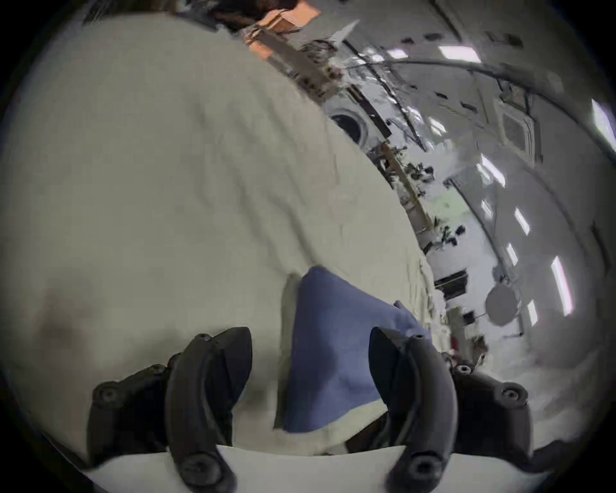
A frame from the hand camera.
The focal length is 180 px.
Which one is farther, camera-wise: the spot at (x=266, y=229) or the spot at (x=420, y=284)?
the spot at (x=420, y=284)
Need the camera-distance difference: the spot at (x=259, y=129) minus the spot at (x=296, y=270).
~3.9 centimetres
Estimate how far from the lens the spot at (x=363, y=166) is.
~66.7 centimetres
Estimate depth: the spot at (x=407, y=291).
~45.5 centimetres
